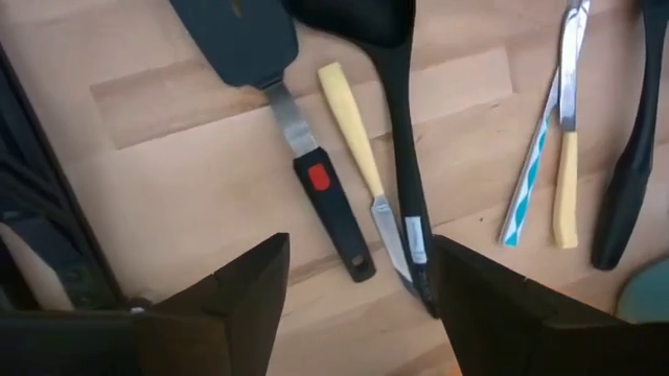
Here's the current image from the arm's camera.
Suppose a caption reads 'the black plastic ladle at column 372, row 22 appears on the right side of the utensil at column 245, row 37'. Is the caption in error? No
From the camera's view, is it false that the utensil at column 245, row 37 is to the left of the gripper? No
